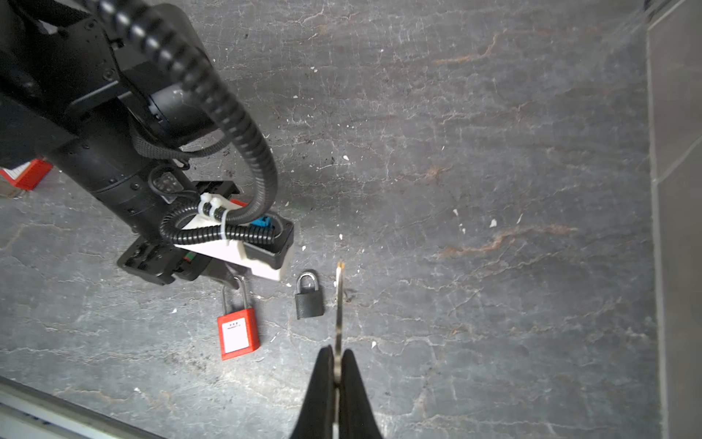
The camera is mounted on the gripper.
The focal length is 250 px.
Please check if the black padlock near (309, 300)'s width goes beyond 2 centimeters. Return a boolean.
True
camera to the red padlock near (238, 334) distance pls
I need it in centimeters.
Roughly 28.5 centimeters.
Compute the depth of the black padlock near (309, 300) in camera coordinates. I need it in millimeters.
Roughly 296 millimeters.
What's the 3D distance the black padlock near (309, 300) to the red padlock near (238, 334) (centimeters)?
Roughly 8.8 centimeters.
